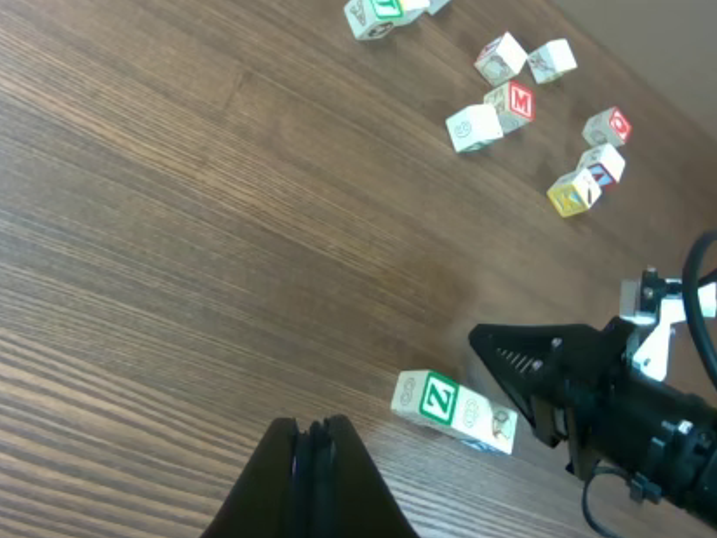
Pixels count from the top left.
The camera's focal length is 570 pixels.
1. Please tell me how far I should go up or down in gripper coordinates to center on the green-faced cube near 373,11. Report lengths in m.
For the arm to point straight at the green-faced cube near 373,11, its up/down shift in gripper coordinates is 0.046 m up.
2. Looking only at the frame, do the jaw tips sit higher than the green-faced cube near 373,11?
No.
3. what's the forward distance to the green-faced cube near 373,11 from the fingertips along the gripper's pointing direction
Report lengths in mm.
About 393 mm, forward only.
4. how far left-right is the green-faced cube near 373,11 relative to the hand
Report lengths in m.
Roughly 0.045 m to the right for the green-faced cube near 373,11.
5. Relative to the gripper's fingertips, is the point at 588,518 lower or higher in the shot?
The point at 588,518 is lower in the shot.
